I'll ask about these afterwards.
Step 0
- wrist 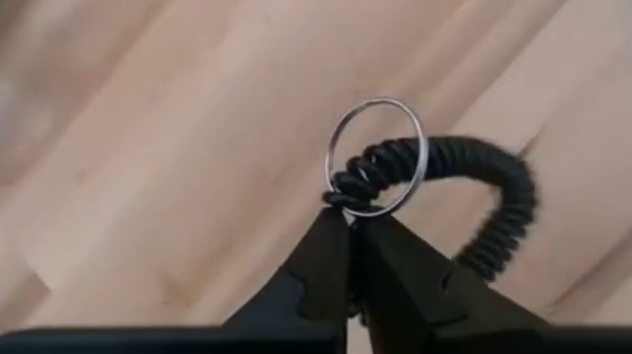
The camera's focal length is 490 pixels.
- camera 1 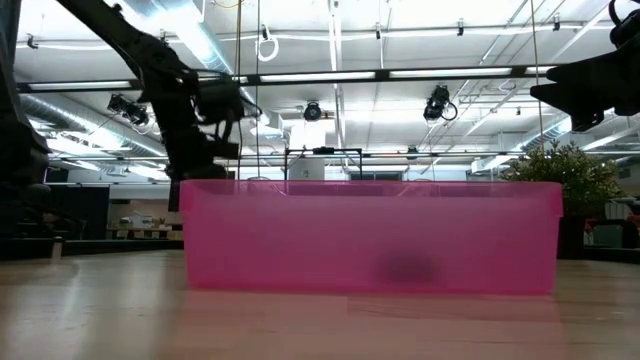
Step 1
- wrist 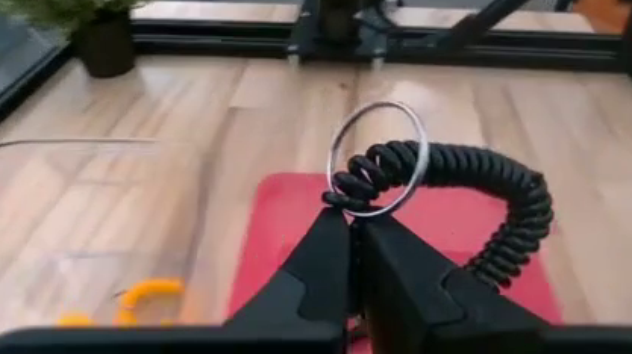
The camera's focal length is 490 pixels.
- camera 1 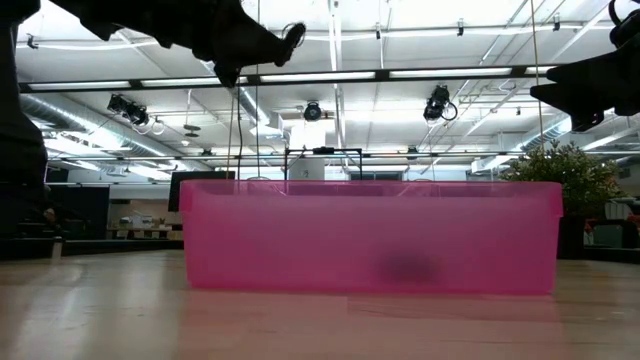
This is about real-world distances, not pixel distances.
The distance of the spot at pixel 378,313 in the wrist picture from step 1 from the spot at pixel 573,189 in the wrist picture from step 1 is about 17.2 inches.
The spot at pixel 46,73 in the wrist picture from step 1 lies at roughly 24.2 inches from the camera.
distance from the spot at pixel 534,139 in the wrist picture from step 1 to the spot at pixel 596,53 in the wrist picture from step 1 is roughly 8.1 inches
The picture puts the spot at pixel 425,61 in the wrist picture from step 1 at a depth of 25.2 inches.
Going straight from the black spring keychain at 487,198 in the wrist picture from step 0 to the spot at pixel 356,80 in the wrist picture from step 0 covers 2.3 inches.
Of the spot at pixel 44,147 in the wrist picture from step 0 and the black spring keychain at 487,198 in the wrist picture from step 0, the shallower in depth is the black spring keychain at 487,198 in the wrist picture from step 0.
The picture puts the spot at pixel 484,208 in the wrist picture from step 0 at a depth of 6.3 inches.
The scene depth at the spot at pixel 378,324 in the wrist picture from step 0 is 3.4 inches.
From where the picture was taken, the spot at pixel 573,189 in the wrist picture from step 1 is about 18.0 inches away.
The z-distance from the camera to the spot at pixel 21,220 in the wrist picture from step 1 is 17.1 inches.
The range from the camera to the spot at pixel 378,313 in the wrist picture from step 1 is 3.4 inches.
